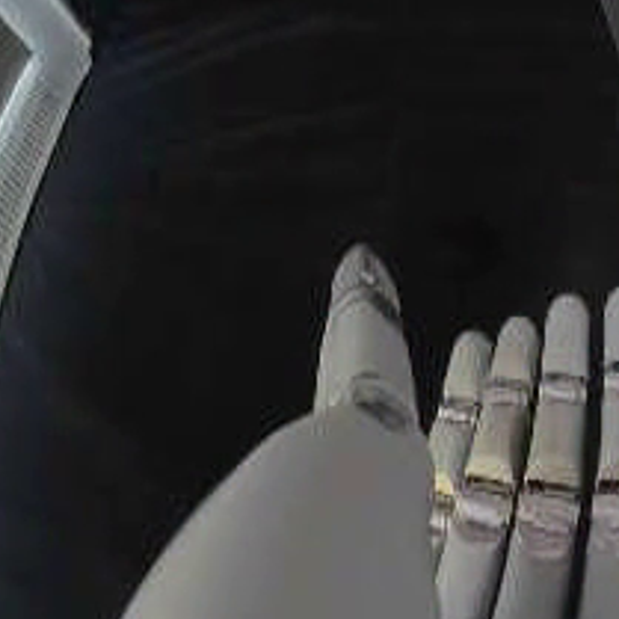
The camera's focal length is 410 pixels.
Distance, the spot at column 125, row 42 to the spot at column 152, row 353?
a) 1256 mm
b) 583 mm
Answer: a
Check: the spot at column 158, row 377 nearer than 1500 mm to camera?
a) Yes
b) No
Answer: a
Based on this photo, what's the distance between the spot at column 297, row 173 and the spot at column 365, row 235?
a) 394 mm
b) 1544 mm
c) 779 mm
d) 199 mm
Answer: d
quick check: the spot at column 365, row 235 or the spot at column 297, row 173 closer to cam?
a) the spot at column 365, row 235
b) the spot at column 297, row 173
Answer: a
Need the closer of the spot at column 152, row 353 and the spot at column 125, row 42 to the camera.
a) the spot at column 125, row 42
b) the spot at column 152, row 353
Answer: b
Can you tell if the spot at column 318, row 143 is closer to the camera than the spot at column 291, row 312?
a) Yes
b) No
Answer: b
What is the true 3D distance from the spot at column 318, row 143 to the spot at column 291, row 312?
a) 156 mm
b) 1123 mm
c) 582 mm
d) 302 mm
Answer: d
